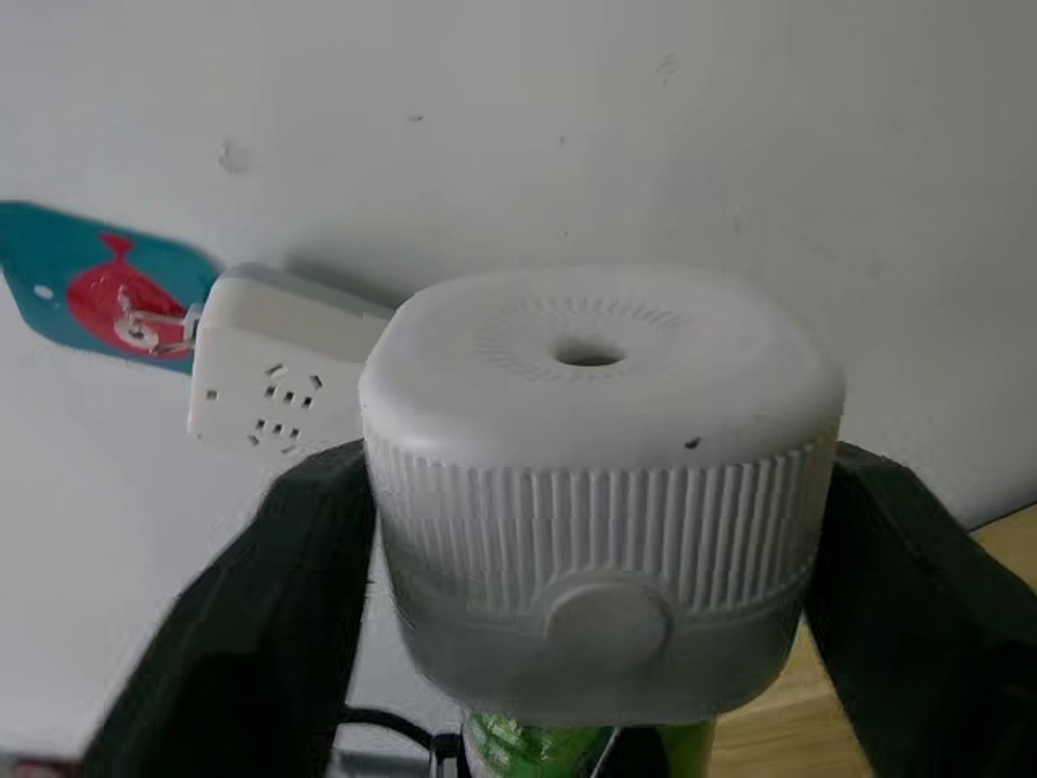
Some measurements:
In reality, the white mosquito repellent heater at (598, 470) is 5.1 cm wide.
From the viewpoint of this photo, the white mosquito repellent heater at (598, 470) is 6.4 cm away.
